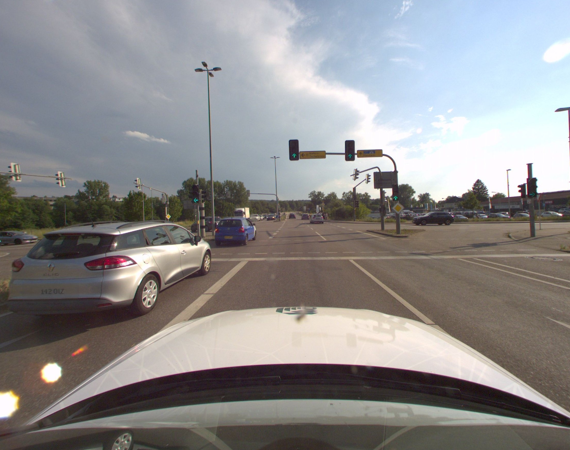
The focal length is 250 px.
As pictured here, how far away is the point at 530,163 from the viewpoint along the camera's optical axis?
13.5 meters

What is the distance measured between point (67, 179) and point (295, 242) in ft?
76.2

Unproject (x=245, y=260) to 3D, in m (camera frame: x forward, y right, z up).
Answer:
(8.50, -1.32, -1.17)

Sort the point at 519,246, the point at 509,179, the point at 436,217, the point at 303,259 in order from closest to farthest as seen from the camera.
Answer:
the point at 303,259 → the point at 519,246 → the point at 436,217 → the point at 509,179

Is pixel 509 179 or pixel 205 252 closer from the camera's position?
pixel 205 252

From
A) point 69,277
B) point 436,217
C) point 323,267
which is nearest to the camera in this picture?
point 69,277

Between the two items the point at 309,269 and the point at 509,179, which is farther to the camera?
the point at 509,179

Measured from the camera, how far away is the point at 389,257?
27.8 ft

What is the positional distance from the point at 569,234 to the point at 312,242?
1444 cm

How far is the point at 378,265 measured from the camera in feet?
23.7

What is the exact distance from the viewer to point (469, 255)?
8.51 m

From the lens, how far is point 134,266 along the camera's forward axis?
373cm

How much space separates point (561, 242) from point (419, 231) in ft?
27.6

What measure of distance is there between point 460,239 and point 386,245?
16.9 ft

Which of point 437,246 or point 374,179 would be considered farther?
point 374,179

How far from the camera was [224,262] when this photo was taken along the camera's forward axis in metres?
8.23

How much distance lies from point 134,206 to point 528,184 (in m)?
62.6

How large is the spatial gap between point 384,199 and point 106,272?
67.4 ft

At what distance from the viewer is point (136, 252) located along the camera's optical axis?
3930 mm

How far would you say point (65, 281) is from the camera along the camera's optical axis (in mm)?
3079

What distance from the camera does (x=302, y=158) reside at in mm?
16382

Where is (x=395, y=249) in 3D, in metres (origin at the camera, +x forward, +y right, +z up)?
(10.43, 4.70, -1.01)

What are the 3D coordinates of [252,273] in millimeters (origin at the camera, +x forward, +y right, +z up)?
(6560, -822, -1242)
